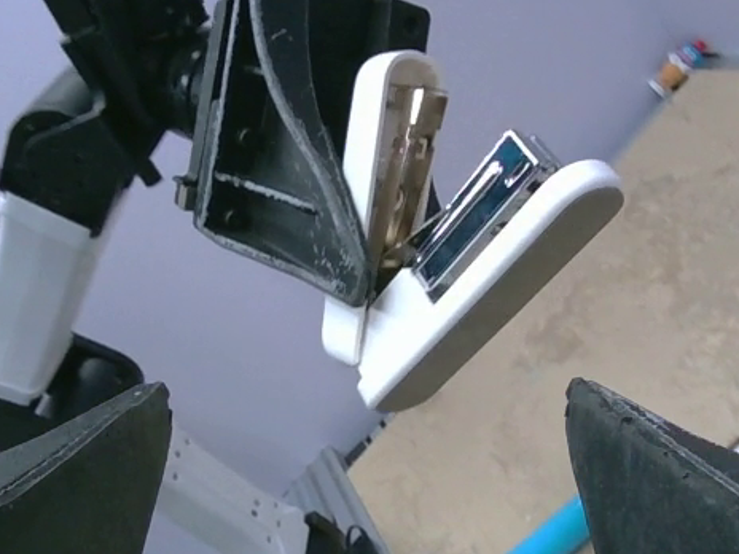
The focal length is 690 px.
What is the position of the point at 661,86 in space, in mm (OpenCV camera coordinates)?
(398, -258, 948)

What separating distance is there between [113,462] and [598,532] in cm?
8.7

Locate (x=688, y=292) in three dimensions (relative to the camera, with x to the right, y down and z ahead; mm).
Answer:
(317, 15, 684)

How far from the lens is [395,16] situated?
0.266 m

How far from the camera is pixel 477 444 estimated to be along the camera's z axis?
762 millimetres

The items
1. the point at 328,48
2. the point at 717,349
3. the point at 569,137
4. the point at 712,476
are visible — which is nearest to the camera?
the point at 712,476

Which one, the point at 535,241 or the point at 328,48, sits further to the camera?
the point at 328,48

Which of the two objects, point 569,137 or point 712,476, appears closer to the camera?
point 712,476

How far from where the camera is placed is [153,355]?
85.7 centimetres

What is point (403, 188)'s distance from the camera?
0.742ft

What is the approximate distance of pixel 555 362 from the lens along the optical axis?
0.758 meters

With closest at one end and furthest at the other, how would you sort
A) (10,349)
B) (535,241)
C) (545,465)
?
(535,241)
(10,349)
(545,465)

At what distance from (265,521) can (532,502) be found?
0.840ft

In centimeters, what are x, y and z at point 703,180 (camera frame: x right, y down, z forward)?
(37.1, -10.7, 77.0)

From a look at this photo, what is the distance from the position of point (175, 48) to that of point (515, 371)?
1.916ft

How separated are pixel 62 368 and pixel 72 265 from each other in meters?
0.145

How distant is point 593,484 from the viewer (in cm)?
12.8

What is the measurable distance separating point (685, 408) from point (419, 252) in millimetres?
487

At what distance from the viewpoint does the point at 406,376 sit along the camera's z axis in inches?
8.30

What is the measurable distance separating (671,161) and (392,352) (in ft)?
2.407

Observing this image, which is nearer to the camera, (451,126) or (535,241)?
(535,241)

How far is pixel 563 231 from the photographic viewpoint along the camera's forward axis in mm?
181

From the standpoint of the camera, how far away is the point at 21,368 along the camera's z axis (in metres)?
0.451
